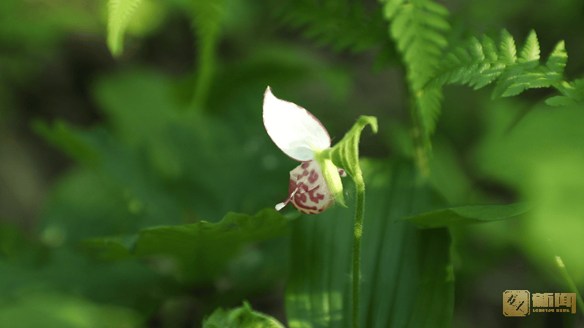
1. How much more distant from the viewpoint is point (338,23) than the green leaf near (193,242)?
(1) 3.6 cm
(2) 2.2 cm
1
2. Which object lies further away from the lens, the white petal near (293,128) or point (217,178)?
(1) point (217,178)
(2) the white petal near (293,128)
1
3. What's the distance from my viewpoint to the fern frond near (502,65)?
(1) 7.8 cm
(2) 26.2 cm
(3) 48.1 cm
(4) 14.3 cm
4
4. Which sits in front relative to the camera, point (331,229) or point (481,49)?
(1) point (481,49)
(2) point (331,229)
1
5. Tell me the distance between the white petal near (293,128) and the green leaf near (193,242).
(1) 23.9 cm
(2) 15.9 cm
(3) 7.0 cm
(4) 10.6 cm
3
